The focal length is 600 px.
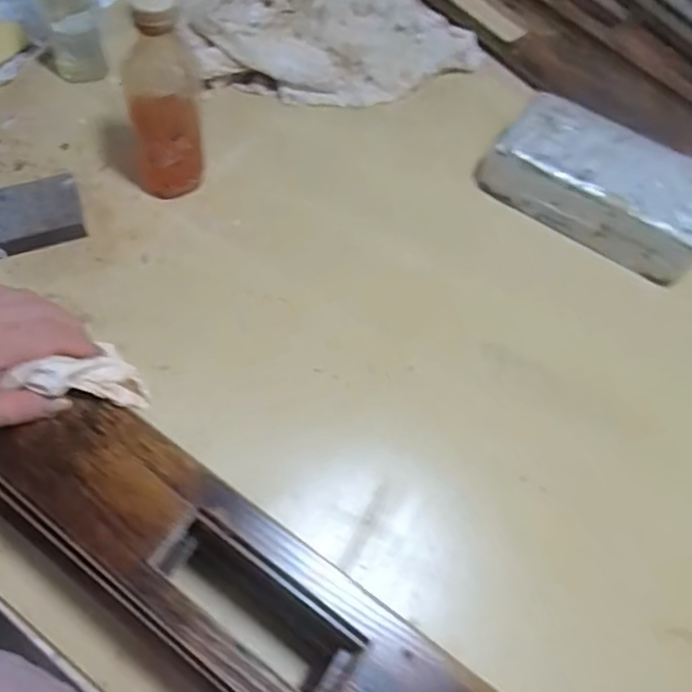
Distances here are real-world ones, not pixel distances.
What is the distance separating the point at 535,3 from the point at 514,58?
97 mm

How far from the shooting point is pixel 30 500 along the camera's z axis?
35.4 cm

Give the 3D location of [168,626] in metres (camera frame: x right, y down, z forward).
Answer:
(-0.104, 0.159, 0.336)

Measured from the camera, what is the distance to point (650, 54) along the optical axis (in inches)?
29.32

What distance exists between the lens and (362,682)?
34.7 cm

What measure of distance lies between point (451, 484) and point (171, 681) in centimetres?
26.2

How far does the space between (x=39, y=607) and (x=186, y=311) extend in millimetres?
275

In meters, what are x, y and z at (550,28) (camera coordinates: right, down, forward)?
(0.232, -0.379, 0.759)

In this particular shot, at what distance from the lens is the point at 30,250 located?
1.809 ft

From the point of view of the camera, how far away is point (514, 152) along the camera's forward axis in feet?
2.021

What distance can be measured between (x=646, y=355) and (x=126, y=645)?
522 mm

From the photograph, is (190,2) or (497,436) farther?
(190,2)

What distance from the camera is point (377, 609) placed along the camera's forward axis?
1.184 feet

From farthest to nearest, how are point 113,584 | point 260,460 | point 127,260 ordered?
point 127,260 > point 260,460 > point 113,584

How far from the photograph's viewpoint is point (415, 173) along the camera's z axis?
2.151 feet

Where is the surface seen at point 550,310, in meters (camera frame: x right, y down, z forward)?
(0.179, -0.034, 0.601)

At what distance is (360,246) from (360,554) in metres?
0.287

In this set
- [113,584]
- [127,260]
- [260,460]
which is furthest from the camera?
[127,260]

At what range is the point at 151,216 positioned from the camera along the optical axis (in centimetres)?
59.5

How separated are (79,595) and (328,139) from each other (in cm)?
50.7

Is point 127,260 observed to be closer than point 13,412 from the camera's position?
No

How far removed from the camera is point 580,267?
0.618 metres

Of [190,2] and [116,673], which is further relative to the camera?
[190,2]
